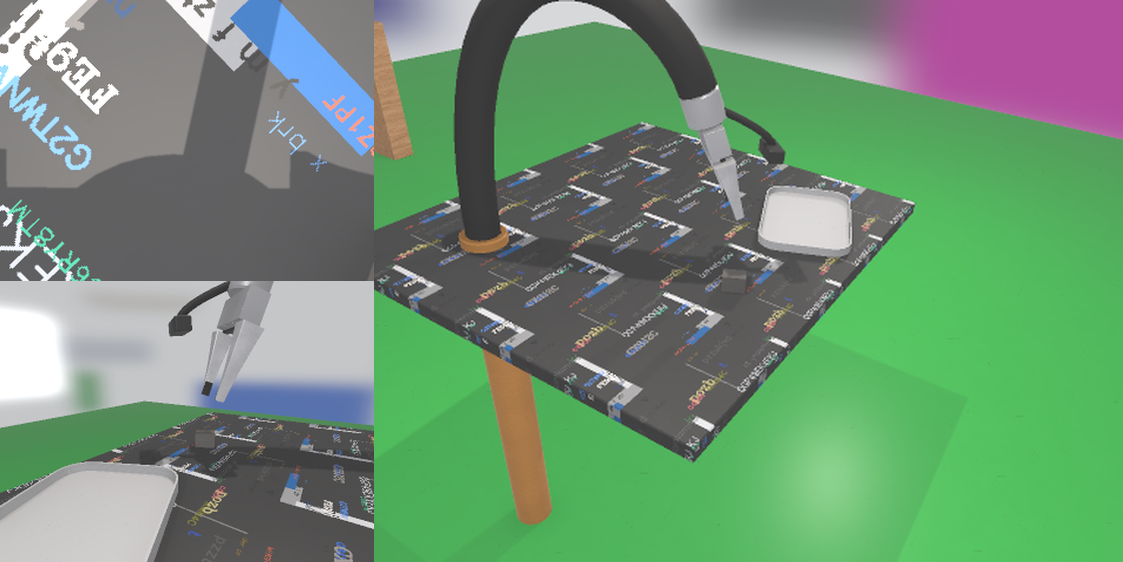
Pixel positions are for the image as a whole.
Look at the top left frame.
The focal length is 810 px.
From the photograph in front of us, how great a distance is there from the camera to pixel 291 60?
22.8 centimetres

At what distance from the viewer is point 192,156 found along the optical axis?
9.12 inches

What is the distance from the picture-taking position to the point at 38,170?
234mm

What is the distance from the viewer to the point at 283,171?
23.1 centimetres

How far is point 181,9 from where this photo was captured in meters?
0.228

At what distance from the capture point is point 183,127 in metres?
0.231

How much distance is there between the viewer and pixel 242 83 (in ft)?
0.752

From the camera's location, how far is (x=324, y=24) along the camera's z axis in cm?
22.7
